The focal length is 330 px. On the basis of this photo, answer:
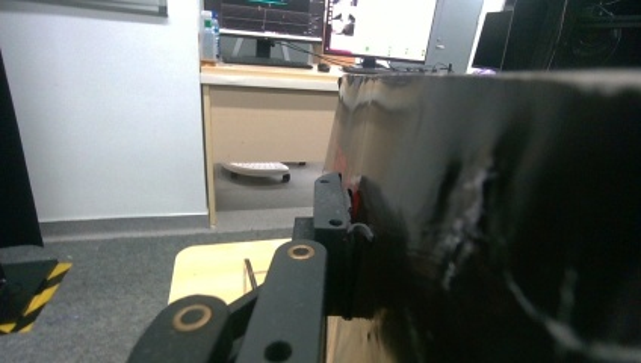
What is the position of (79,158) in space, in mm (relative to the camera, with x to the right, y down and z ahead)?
(-980, -96, 1318)

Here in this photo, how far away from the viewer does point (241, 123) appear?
4.803ft

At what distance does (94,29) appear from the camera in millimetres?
1161

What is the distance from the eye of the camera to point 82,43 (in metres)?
1.17

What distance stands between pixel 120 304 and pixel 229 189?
95.0 cm

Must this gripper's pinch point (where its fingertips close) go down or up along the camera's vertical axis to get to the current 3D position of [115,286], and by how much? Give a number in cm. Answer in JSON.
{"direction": "down", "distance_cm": 37.8}

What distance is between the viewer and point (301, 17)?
5.676ft

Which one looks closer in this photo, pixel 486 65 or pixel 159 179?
pixel 159 179

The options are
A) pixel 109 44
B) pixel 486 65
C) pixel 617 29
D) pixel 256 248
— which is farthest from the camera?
pixel 486 65

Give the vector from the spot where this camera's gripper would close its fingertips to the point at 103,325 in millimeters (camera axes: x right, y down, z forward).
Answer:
(-706, 454, 927)

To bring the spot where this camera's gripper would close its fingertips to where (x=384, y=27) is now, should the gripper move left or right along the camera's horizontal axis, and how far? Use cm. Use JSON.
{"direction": "right", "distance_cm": 35.1}

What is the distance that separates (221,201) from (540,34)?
5.664ft

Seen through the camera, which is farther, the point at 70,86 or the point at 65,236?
the point at 65,236

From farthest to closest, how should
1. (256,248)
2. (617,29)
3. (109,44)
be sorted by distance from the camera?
1. (617,29)
2. (109,44)
3. (256,248)

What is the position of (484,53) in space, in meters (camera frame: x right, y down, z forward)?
(1.098, -0.861, 2.191)

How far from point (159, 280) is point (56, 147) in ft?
2.18

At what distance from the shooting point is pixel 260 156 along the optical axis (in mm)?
1559

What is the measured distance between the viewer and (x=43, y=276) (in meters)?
1.19

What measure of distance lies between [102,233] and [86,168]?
30.8 cm

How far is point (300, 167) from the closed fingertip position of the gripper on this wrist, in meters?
2.34

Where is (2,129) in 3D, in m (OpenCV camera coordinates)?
(-0.994, -0.163, 1.017)

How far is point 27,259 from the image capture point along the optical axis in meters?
1.27

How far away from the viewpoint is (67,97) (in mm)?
1222

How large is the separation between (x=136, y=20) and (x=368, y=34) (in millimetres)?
1171

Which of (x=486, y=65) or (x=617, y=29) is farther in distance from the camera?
(x=486, y=65)

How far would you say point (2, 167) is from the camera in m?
1.06

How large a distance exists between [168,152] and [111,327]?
0.70 m
